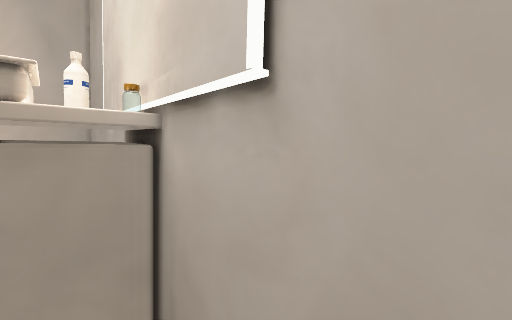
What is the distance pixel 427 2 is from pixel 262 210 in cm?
38.9

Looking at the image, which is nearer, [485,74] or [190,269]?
[485,74]

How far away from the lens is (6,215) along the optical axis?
2.443 ft

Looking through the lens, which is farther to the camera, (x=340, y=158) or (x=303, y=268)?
(x=303, y=268)

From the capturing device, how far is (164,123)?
934mm

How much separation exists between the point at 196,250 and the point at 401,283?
56.3 centimetres

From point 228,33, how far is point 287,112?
0.21 m

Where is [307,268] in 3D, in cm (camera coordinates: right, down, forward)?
(8.2, 17.3, 42.8)

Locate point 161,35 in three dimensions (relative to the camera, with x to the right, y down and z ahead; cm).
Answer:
(-28.9, -38.1, 82.3)

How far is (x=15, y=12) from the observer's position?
2109 mm

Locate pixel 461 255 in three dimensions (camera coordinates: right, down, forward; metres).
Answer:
(0.205, 0.095, 0.268)

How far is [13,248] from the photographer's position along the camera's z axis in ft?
2.49

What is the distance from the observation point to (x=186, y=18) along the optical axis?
67.6cm

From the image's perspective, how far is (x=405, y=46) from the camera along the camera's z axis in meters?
0.30

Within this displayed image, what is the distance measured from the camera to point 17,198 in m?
0.76

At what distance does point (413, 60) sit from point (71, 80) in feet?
4.05

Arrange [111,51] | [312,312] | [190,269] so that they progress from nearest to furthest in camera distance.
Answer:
[312,312], [190,269], [111,51]

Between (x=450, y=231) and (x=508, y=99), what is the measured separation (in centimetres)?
13.4

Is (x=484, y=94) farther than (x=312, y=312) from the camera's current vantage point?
No

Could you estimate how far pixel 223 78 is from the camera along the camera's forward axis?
54.0 cm

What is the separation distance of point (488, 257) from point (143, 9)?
113.7cm

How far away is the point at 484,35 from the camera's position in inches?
9.84

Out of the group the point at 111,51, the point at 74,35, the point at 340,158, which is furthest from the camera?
the point at 74,35
